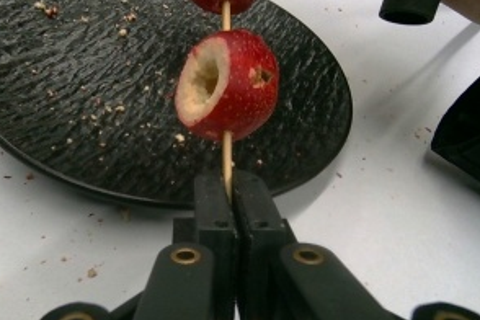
Tell me which of the fruit near column 226, row 93 and the dark plate sits nearer to the lens. Answer in a sentence. Of the two, the fruit near column 226, row 93 and the dark plate, the one nearest the camera is the fruit.
Looking at the fruit near column 226, row 93, how wide is it? Use millimetres. Answer in a sentence. The real-world width of the fruit near column 226, row 93 is close to 27 mm.
I need the actual distance from the fruit near column 226, row 93 to the dark plate near column 67, row 85, not the on-screen one. Use millimetres. Answer in a sentence. The dark plate near column 67, row 85 lies at a distance from the fruit near column 226, row 93 of about 121 mm.
